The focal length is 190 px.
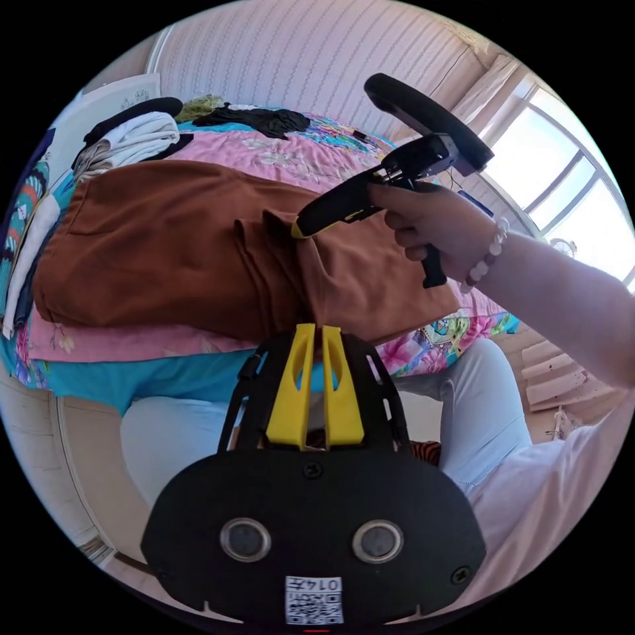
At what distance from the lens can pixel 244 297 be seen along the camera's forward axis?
194mm

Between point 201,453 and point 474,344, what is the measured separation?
24.07 inches

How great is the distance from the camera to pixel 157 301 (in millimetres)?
155

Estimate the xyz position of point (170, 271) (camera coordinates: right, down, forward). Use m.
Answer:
(-0.171, -0.060, 0.167)

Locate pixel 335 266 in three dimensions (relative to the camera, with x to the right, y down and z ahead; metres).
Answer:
(0.020, -0.073, 0.228)

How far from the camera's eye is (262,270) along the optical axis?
0.198 m

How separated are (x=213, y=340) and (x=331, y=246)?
0.188 meters

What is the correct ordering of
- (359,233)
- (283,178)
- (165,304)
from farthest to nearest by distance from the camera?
(283,178) > (359,233) > (165,304)

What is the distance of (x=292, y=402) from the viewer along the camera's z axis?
0.072 m

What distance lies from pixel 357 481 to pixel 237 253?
23.8cm

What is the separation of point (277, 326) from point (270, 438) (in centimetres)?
15.2

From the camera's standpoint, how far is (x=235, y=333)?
198mm

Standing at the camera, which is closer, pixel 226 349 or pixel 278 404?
pixel 278 404

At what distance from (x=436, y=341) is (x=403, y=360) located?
0.368 ft

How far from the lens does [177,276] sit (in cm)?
17.1

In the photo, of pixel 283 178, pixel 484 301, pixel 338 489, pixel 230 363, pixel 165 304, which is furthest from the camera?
pixel 484 301

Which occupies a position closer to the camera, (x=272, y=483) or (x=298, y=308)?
(x=272, y=483)

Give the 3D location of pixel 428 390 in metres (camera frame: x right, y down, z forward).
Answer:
(0.346, 0.212, 0.517)

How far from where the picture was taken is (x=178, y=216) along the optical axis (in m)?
0.181

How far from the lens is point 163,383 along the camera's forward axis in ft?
0.587

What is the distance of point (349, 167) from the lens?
0.498m

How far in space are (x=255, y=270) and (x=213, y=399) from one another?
0.569 feet
